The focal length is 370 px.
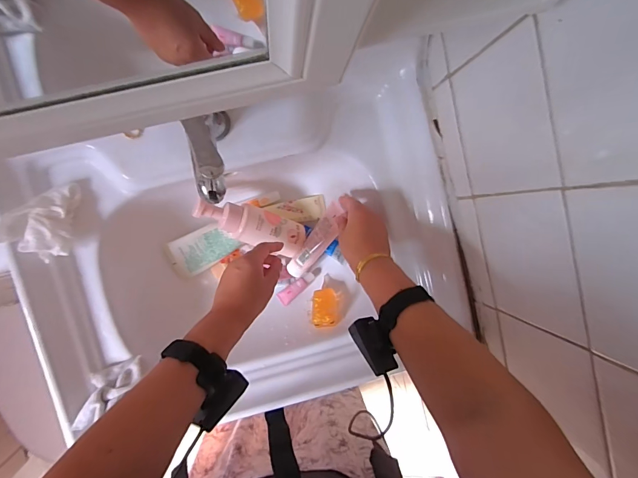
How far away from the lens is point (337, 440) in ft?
1.909

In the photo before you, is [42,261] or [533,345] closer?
[533,345]

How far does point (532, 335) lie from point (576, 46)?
0.968 ft

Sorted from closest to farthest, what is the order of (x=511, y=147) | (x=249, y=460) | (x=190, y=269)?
(x=511, y=147) → (x=249, y=460) → (x=190, y=269)

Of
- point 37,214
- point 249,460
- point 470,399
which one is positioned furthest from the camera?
point 249,460

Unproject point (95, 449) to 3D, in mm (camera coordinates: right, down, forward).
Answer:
(-173, 163, 284)

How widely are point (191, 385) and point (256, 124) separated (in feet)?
1.106

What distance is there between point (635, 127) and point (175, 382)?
433 millimetres

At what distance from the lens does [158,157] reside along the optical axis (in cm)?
53.0

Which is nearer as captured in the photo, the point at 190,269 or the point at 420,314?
the point at 420,314

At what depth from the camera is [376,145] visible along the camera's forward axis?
0.570 metres

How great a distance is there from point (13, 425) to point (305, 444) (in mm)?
740

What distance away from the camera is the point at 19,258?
0.480 meters

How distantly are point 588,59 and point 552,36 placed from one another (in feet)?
0.126

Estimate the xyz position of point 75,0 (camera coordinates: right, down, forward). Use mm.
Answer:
(-354, -347, 535)

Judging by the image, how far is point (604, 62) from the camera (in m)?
0.261

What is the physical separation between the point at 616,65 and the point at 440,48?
25.2 cm

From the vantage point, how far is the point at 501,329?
486 millimetres

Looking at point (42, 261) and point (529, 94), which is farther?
point (42, 261)

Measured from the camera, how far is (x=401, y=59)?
20.13 inches

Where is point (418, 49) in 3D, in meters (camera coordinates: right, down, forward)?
(0.135, -0.257, 0.499)

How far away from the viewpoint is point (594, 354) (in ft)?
1.085

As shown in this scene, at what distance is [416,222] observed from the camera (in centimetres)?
55.9
